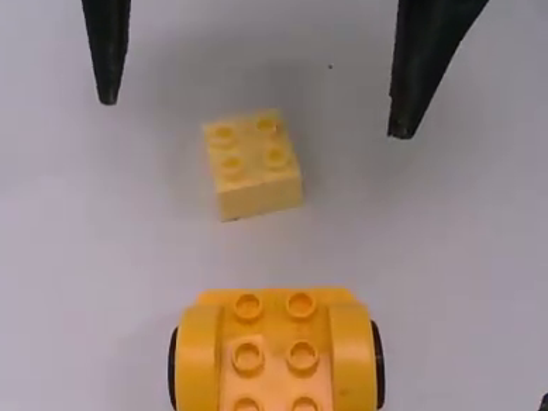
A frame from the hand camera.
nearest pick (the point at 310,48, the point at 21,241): the point at 21,241
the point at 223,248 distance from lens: 21 cm
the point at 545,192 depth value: 22 cm
